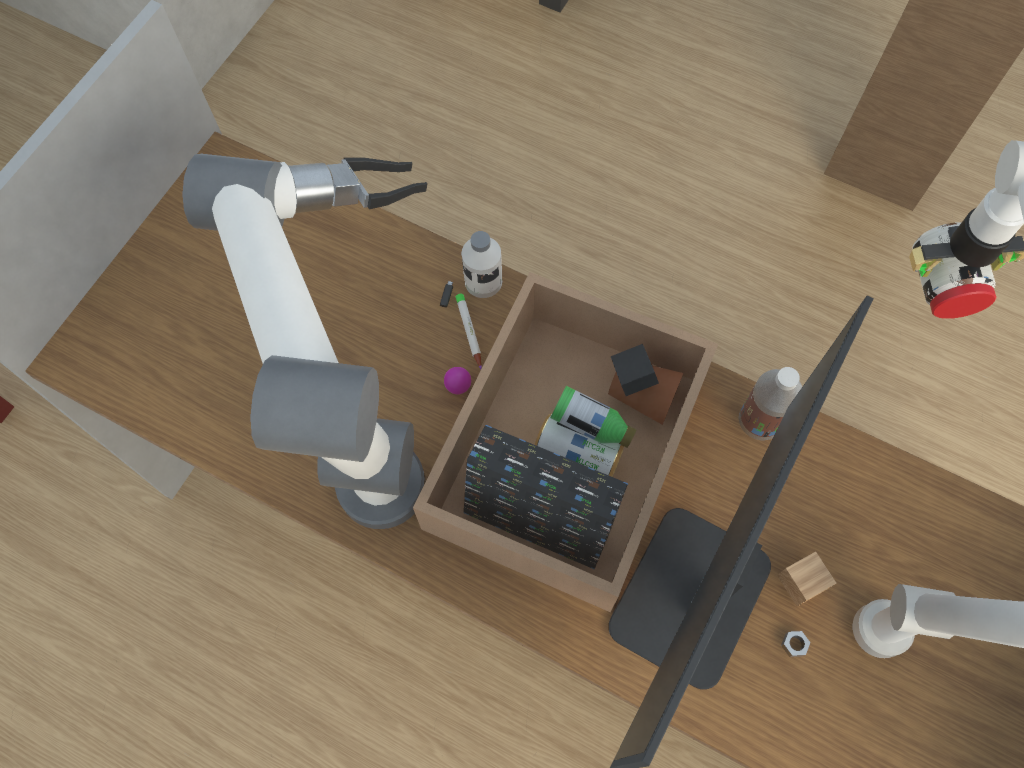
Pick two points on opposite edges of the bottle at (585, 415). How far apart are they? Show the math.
Actual size ≈ 11.8 cm
Edge pixels: (558, 401), (631, 438)
Size in the image = √((631 − 558)² + (438 − 401)²) = 82 px
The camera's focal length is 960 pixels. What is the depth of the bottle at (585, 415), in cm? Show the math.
Depth = focal length × actual size ÷ size in the image = 960 × 11.8 ÷ 82 = 138.1 cm
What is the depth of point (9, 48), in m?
2.69
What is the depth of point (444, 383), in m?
1.48
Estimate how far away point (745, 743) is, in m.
1.30
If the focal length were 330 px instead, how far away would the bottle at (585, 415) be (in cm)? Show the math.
Depth = focal length × actual size ÷ size in the image = 330 × 11.8 ÷ 82 = 47.5 cm
